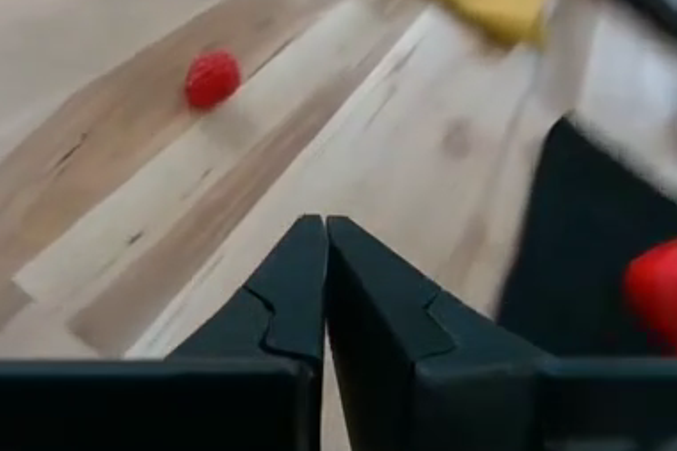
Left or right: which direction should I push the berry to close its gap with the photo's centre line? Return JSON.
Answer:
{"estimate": "right"}
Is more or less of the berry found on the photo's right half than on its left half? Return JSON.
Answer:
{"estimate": "less"}
